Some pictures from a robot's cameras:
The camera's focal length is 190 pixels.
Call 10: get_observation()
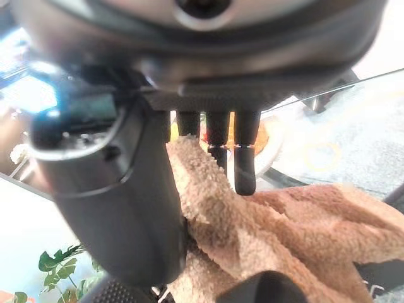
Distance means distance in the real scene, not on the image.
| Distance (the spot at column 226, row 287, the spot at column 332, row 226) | 5.8 centimeters |
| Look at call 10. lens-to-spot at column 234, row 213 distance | 8.3 centimeters |
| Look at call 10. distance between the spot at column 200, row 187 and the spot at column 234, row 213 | 1.9 centimeters |
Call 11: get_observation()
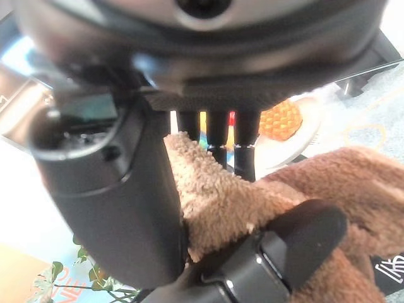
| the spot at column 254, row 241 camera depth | 7.4 centimeters |
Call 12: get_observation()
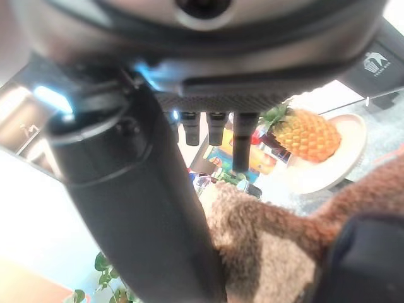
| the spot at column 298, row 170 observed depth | 40.5 centimeters |
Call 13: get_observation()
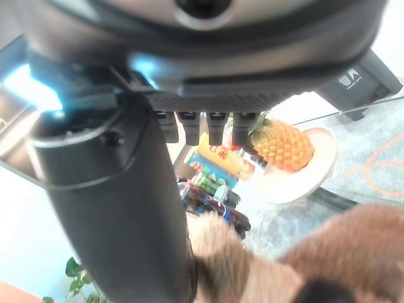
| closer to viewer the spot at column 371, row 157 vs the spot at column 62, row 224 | the spot at column 62, row 224 |
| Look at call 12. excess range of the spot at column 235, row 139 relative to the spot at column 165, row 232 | 6.9 centimeters |
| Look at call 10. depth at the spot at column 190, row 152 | 10.1 centimeters |
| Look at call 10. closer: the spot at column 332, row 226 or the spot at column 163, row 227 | the spot at column 163, row 227 |
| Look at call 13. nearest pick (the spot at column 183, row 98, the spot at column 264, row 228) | the spot at column 183, row 98 |
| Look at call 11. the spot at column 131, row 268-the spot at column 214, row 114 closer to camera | the spot at column 131, row 268 |
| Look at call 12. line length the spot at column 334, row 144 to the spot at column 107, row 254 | 40.0 centimeters |
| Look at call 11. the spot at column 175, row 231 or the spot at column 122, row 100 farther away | the spot at column 175, row 231 |
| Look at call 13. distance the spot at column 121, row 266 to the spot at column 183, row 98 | 6.5 centimeters |
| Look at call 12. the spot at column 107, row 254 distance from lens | 6.7 centimeters |
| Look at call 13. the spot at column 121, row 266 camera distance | 7.0 centimeters |
